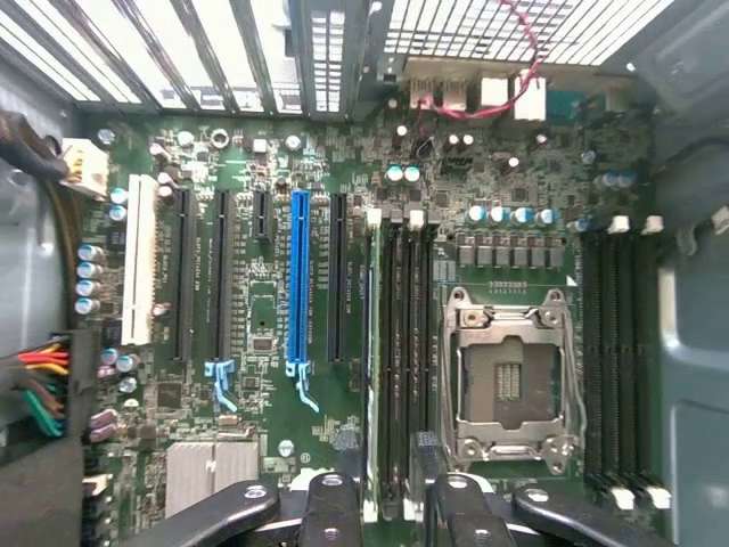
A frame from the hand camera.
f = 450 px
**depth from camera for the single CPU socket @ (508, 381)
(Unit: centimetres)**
25 cm

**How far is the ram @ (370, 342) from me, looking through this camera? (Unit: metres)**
0.24 m

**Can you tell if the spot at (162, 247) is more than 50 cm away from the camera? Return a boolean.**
False

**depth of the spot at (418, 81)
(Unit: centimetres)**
24 cm

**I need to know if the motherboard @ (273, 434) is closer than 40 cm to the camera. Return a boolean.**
True

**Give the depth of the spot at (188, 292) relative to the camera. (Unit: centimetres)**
23 cm

